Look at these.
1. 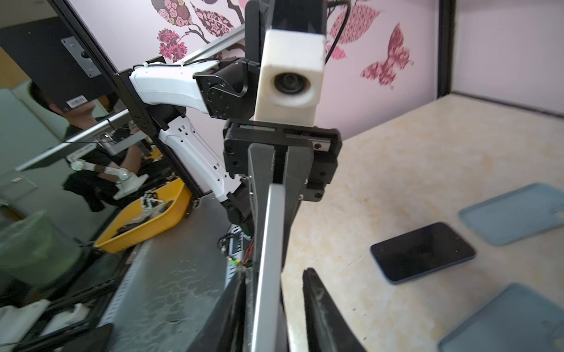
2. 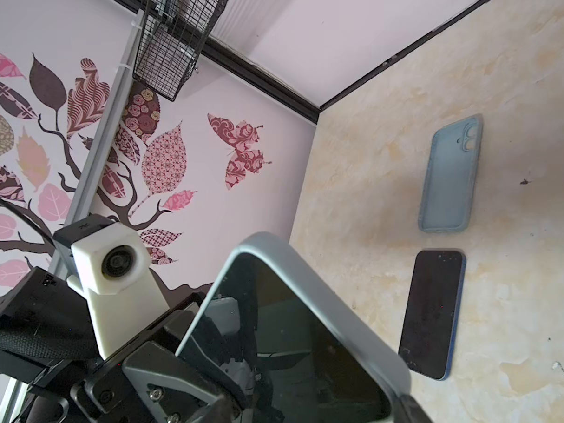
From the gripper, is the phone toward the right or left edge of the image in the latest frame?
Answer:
Right
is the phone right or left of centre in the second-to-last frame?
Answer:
Right
